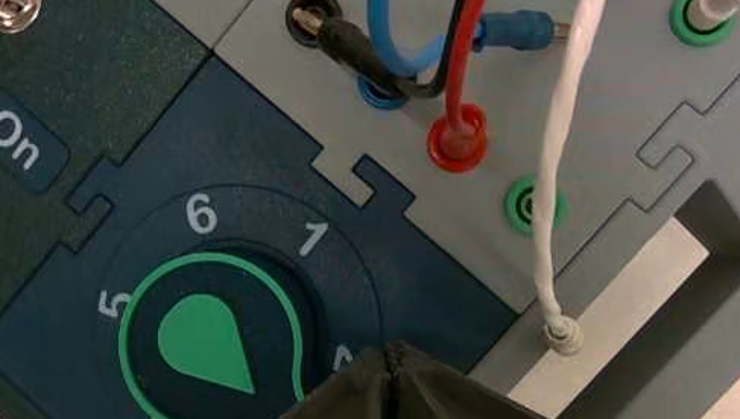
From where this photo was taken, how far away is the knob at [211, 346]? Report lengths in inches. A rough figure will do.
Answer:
5
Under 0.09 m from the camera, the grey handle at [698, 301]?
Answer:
no
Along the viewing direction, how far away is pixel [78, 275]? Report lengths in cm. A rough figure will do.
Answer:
16
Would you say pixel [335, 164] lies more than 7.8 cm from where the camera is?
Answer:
yes
